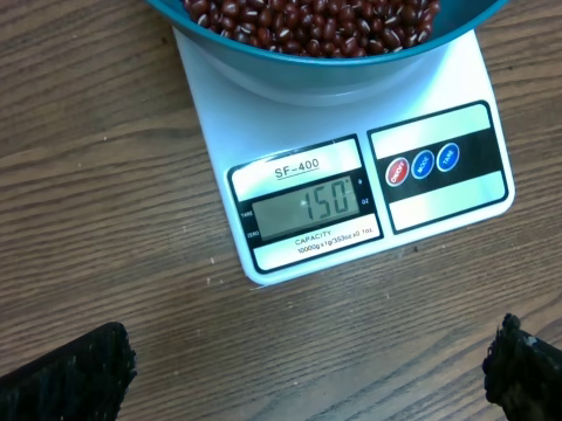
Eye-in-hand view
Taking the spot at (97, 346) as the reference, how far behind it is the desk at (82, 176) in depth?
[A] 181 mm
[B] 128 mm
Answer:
B
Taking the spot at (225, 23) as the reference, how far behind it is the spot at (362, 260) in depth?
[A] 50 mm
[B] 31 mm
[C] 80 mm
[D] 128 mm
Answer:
A
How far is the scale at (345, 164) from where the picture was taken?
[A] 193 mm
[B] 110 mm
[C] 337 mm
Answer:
A
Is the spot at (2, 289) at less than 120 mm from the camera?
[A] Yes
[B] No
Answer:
B
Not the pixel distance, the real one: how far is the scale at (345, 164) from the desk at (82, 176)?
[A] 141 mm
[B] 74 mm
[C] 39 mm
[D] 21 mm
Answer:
A
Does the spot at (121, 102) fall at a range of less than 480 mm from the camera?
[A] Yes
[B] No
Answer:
A
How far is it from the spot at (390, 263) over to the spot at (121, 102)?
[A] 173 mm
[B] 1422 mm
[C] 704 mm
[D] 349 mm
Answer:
A
